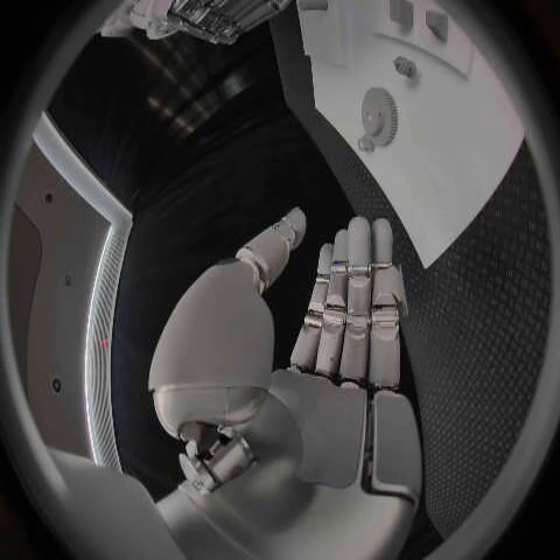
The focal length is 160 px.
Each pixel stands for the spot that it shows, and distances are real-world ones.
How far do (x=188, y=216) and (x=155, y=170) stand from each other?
798 millimetres

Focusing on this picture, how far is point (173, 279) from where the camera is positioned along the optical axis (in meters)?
0.870

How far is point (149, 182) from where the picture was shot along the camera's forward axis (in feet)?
3.961

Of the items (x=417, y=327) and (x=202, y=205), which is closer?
(x=417, y=327)

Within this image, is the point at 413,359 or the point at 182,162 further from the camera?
the point at 182,162

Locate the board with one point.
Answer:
(461, 175)

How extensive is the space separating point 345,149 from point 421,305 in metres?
0.258

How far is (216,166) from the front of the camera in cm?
114.4

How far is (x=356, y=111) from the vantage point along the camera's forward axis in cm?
17.4

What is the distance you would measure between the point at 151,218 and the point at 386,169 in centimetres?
175.3

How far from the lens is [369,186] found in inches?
9.11

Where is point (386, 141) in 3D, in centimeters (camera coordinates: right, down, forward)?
(12.6, -13.4, 13.9)

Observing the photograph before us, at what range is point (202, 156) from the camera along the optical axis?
4.003 ft

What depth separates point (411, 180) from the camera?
0.135 metres

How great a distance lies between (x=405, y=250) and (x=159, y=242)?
1443 millimetres

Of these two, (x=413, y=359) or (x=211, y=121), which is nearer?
(x=413, y=359)

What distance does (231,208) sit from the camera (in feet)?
3.119

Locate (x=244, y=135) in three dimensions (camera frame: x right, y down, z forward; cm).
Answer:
(-34.5, -104.4, 118.8)
